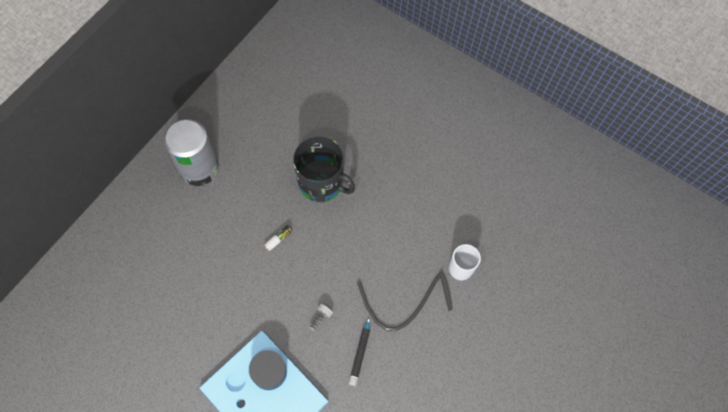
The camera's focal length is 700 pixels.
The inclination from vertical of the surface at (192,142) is 90 degrees.
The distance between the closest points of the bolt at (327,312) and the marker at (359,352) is 53 mm.
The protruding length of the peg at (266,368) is 36 mm.
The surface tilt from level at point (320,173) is 0 degrees.
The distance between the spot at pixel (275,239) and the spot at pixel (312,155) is 158 mm.
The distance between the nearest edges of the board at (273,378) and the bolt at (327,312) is 56 mm.
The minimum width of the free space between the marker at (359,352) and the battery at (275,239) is 193 mm.
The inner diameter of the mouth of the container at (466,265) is 40 mm.
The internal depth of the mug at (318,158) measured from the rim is 84 mm.
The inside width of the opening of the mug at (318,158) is 78 mm.
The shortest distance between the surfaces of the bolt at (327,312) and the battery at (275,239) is 124 mm.
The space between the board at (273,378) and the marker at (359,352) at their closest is 41 mm.
